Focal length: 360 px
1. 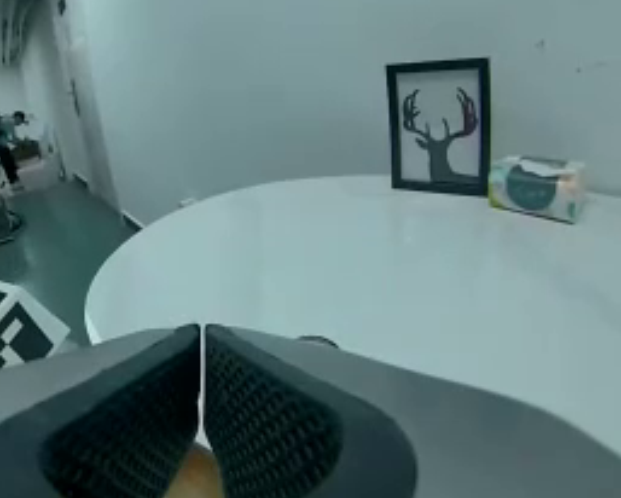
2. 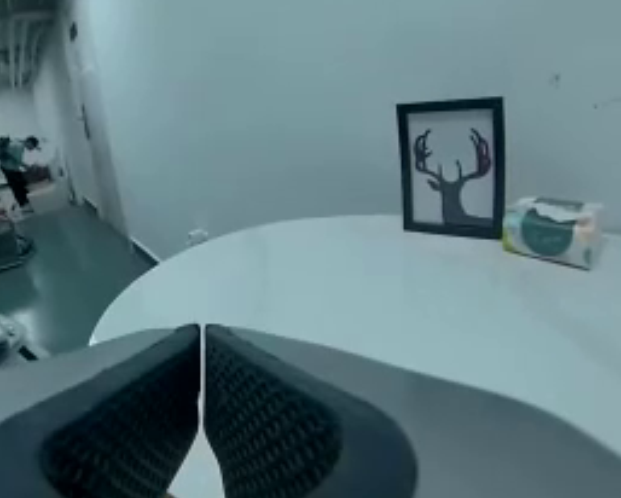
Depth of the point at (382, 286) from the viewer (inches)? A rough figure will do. The estimated depth of the point at (382, 286) from the camera is 19 in.
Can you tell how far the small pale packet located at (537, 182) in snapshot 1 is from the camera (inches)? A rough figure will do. The depth of the small pale packet located at (537, 182) in snapshot 1 is 18 in.
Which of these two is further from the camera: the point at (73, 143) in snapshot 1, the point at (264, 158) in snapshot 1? For the point at (73, 143) in snapshot 1 versus the point at (264, 158) in snapshot 1, the deeper object is the point at (73, 143) in snapshot 1.
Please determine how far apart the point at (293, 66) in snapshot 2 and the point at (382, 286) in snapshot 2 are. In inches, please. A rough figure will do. Going straight from the point at (293, 66) in snapshot 2 to the point at (382, 286) in snapshot 2 covers 23 in.
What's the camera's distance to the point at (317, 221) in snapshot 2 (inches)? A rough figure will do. The point at (317, 221) in snapshot 2 sits 28 in from the camera.
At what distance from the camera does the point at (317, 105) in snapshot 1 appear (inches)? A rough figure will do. Seen from the camera, the point at (317, 105) in snapshot 1 lies at a depth of 33 in.
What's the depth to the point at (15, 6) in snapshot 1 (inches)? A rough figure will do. The camera sees the point at (15, 6) in snapshot 1 at a depth of 101 in.
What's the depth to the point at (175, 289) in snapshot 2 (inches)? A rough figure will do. The z-distance from the camera to the point at (175, 289) in snapshot 2 is 20 in.
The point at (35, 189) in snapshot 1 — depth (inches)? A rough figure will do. The distance from the camera to the point at (35, 189) in snapshot 1 is 136 in.
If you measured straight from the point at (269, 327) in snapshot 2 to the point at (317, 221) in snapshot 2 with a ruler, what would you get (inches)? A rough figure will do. The vector from the point at (269, 327) in snapshot 2 to the point at (317, 221) in snapshot 2 has a length of 12 in.
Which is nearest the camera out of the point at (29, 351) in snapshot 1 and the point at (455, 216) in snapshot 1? Comparing the point at (29, 351) in snapshot 1 and the point at (455, 216) in snapshot 1, the smaller distance from the camera belongs to the point at (29, 351) in snapshot 1.
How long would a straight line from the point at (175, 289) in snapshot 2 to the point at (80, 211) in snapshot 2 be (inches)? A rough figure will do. The point at (175, 289) in snapshot 2 and the point at (80, 211) in snapshot 2 are 155 in apart.
